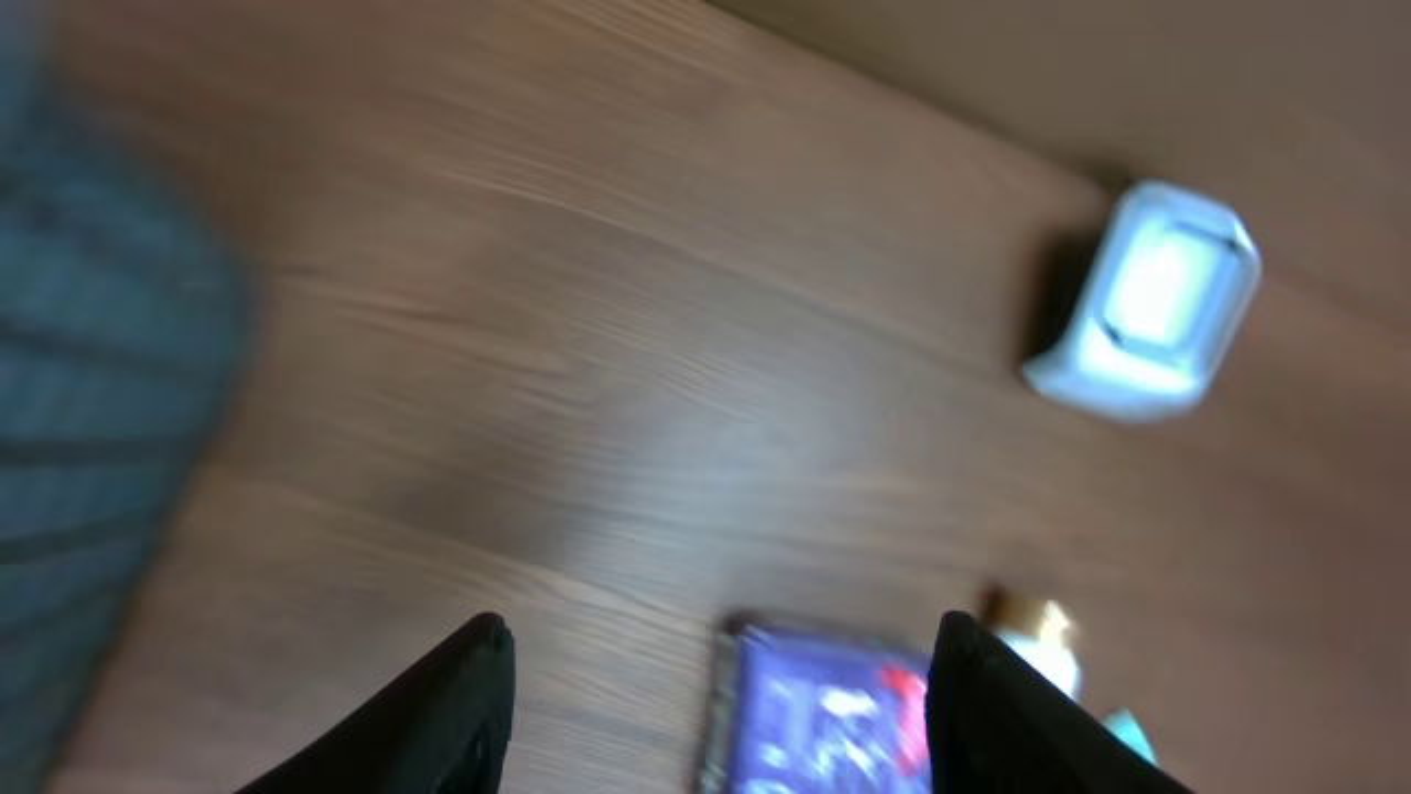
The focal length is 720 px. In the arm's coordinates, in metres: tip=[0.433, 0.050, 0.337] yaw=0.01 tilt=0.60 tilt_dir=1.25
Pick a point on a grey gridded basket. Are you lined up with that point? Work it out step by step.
Grey gridded basket: at (76, 393)
Going straight down, the gripper lands at: (579, 516)
Gap right in the picture ≈ -0.177 m
Gap up in the picture ≈ 0.048 m
Picture right, in the arm's axes = (cos(yaw), sin(yaw)) = (cos(0.01), sin(0.01)) = (1.000, 0.010)
Picture up, in the arm's axes = (-sin(yaw), cos(yaw)) = (-0.010, 1.000)
Move = gap right × picture right + gap up × picture up = -0.177 × (1.000, 0.010) + 0.048 × (-0.010, 1.000) = (-0.177, 0.046) m
New position = tip + move = (0.433, 0.050) + (-0.177, 0.046) = (0.256, 0.096) m
Length of the move = √((-0.177)² + 0.046²) = 0.183 m
Lined up (within 0.02 m)? 0.183 ≥ 0.02, so no
